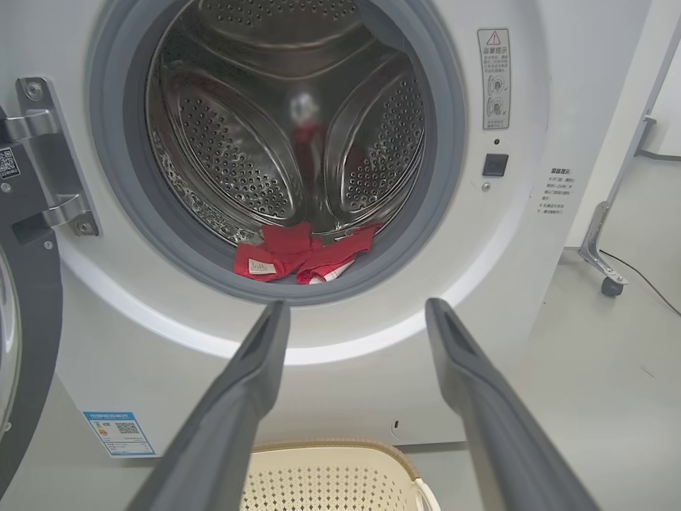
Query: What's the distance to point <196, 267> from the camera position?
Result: 364 millimetres
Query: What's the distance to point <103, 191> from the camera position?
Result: 318 millimetres
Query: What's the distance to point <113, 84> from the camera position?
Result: 286 millimetres
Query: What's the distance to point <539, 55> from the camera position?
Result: 263 millimetres
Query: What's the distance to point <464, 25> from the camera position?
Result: 258 millimetres
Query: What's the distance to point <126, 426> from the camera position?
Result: 462 millimetres
